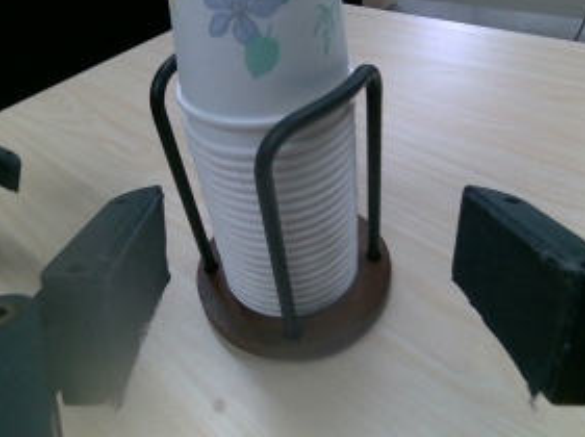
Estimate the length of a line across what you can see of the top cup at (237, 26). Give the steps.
Real size ≈ 5.7 cm
Endpoints: (174, 34), (339, 15)
Apparent size = √((339 - 174)² + (34 - 15)²) = 166 px
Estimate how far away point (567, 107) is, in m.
0.35
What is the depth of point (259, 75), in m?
0.15
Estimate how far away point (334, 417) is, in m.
0.20
